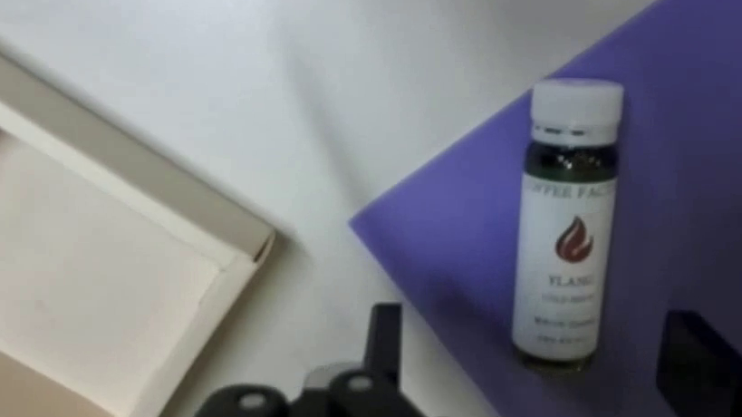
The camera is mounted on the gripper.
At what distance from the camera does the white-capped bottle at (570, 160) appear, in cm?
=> Approx. 17.2 centimeters.
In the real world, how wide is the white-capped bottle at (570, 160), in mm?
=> Approx. 25 millimeters.
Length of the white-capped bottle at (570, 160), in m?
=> Approx. 0.084 meters.
